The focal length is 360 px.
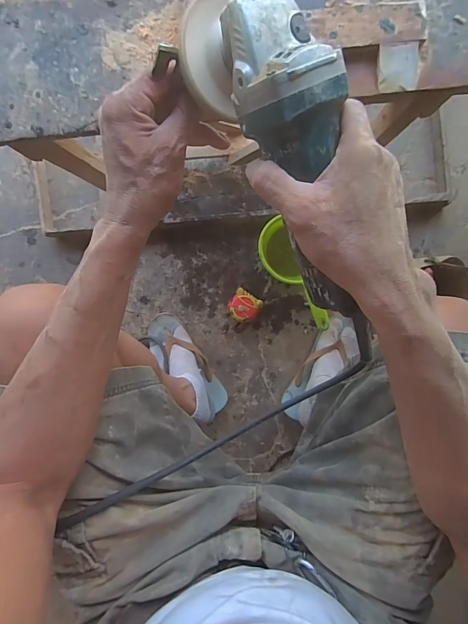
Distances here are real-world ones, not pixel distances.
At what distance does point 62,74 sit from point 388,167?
441mm

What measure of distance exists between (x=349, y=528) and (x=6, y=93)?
2.196 feet

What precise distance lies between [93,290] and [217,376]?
61.9cm

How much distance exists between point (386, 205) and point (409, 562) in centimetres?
36.4

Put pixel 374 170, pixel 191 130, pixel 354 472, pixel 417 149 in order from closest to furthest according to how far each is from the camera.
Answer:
pixel 374 170, pixel 191 130, pixel 354 472, pixel 417 149

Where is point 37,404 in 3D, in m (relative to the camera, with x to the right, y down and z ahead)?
(-0.173, 0.082, 0.325)

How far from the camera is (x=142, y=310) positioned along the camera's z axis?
90.3cm

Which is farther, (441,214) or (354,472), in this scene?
(441,214)

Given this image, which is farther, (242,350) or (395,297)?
(242,350)

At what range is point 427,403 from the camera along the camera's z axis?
0.29 metres

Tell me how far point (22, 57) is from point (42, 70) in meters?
0.03

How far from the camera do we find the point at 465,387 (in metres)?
0.27

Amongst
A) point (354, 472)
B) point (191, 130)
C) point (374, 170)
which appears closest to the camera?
point (374, 170)

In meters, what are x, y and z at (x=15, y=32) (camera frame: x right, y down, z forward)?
(-0.276, -0.353, 0.458)

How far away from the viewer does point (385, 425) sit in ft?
1.19

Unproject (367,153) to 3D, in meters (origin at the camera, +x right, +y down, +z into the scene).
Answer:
(0.091, -0.108, 0.240)

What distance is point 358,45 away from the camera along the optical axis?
0.41 metres

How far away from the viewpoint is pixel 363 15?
1.333 feet

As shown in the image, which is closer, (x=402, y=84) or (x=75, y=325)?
(x=75, y=325)

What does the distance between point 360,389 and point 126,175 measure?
1.047ft

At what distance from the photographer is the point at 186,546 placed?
16.32 inches

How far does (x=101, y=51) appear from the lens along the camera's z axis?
45.6 centimetres

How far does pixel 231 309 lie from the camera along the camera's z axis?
0.86m
